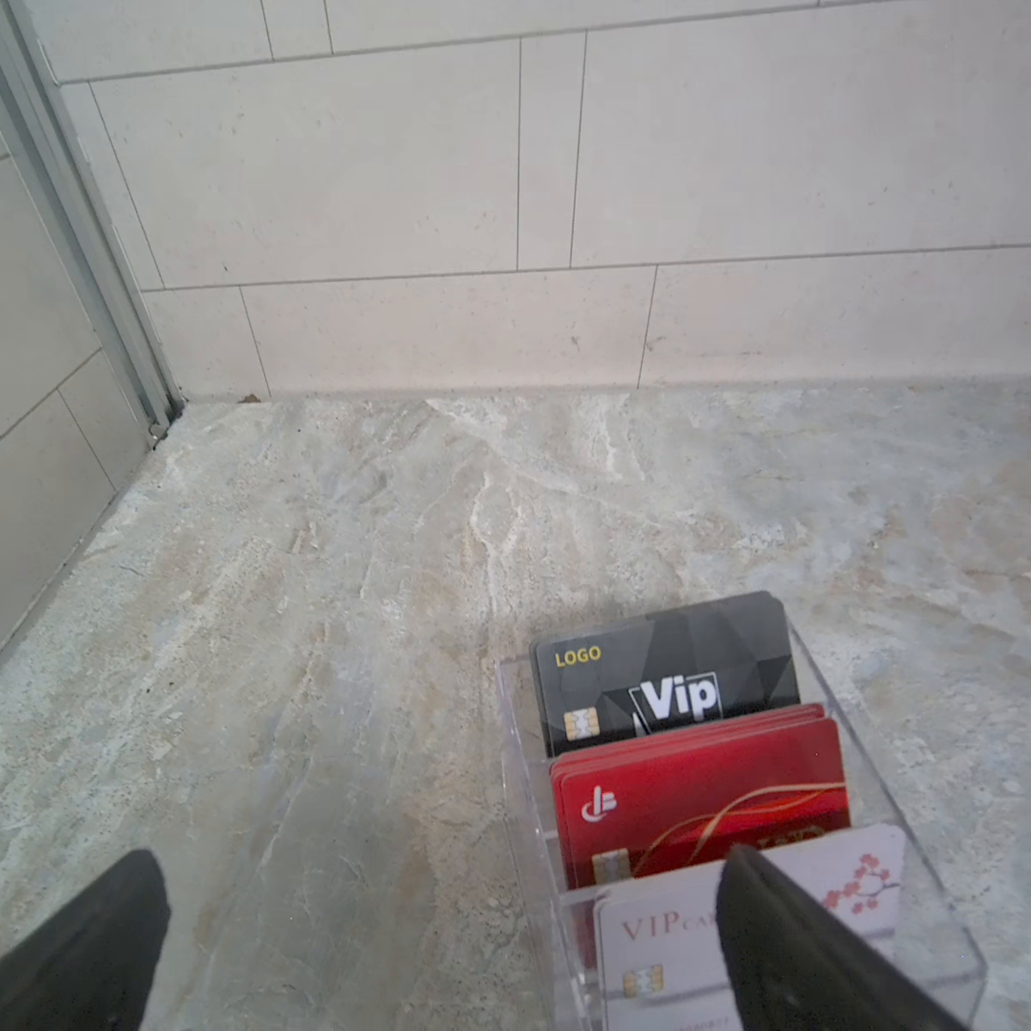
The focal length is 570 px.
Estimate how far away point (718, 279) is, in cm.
40.8
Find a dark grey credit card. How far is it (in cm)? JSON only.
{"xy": [693, 663], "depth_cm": 19.1}
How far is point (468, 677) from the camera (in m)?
0.27
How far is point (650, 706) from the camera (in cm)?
19.0
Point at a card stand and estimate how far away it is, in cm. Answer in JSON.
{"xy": [934, 954], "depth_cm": 18.3}
